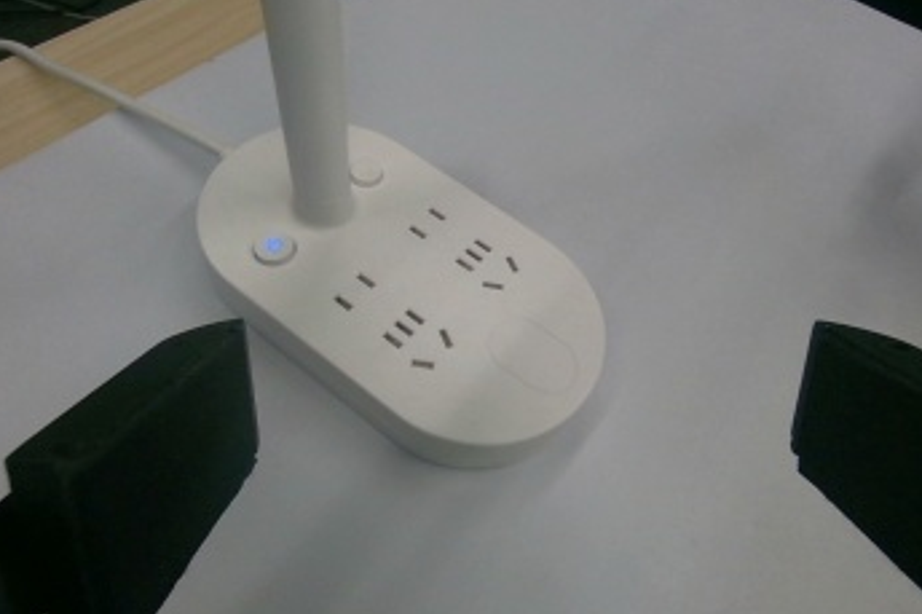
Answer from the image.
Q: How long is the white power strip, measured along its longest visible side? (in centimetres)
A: It comes to about 17.3 centimetres.
